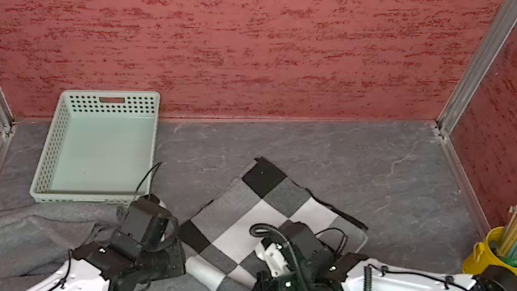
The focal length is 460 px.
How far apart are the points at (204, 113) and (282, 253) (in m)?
0.594
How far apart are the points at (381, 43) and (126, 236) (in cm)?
76.7
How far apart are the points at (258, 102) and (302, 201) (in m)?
0.307
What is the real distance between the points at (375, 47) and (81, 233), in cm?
78.8
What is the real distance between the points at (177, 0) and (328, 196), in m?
0.556
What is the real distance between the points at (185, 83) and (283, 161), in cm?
31.6
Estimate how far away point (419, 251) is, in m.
1.000
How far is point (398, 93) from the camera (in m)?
1.196
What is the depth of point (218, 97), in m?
1.205
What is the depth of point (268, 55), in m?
1.099
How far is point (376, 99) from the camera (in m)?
1.207
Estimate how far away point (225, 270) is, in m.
0.949
